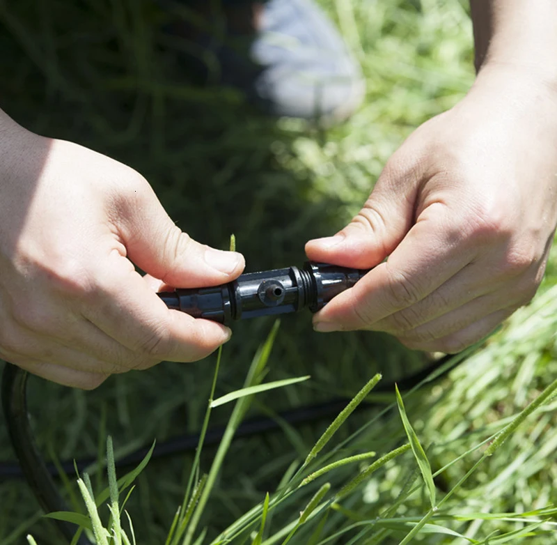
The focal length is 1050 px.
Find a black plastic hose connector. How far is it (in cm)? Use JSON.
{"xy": [265, 293], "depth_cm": 46.2}
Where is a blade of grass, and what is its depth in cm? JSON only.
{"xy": [417, 448], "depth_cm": 45.1}
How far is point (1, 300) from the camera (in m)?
0.449
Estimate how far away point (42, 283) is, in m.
0.437
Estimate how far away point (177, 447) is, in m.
0.600
